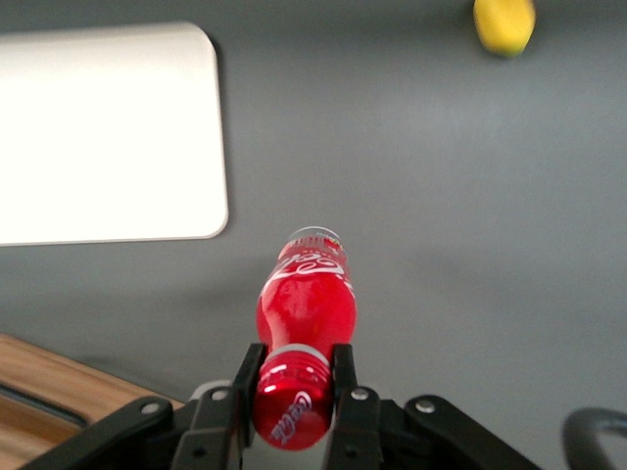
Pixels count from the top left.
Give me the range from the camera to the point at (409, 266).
20.0 inches
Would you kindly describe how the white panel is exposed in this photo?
The white panel is very bright and looks overexposed, with little surface detail showing.
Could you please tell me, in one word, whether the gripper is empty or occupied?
Occupied
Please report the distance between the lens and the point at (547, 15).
18.0 inches
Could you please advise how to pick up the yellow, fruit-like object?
Grip it gently around its middle so that it isn't squashed and doesn't roll away.
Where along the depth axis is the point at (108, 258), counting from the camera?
20.7 inches
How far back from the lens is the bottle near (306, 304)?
6.6 inches
